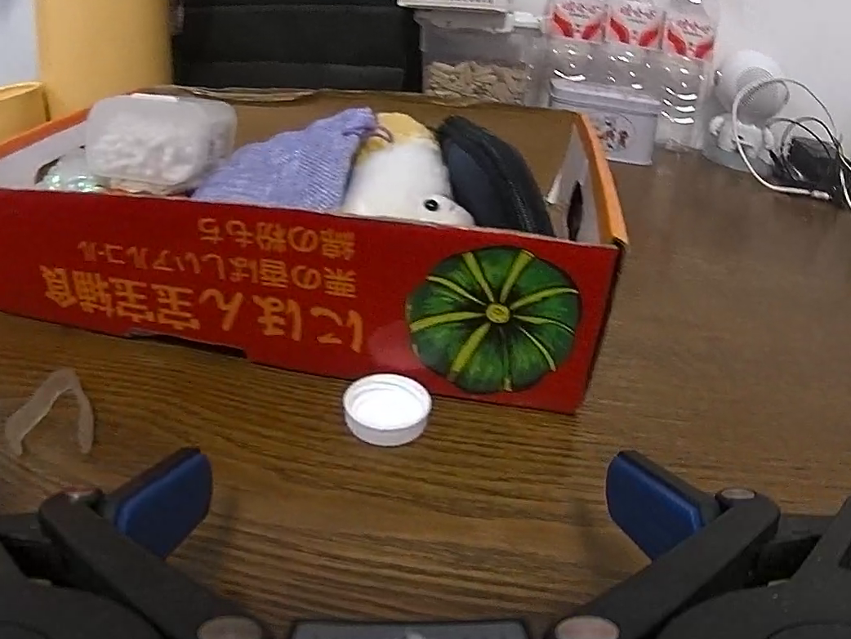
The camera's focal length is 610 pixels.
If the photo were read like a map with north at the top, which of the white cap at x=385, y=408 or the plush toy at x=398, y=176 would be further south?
the white cap
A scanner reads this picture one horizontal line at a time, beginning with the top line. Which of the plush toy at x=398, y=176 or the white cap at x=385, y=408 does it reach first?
the plush toy
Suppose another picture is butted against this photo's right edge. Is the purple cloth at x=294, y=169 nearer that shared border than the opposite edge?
no
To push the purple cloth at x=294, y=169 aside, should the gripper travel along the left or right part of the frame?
left
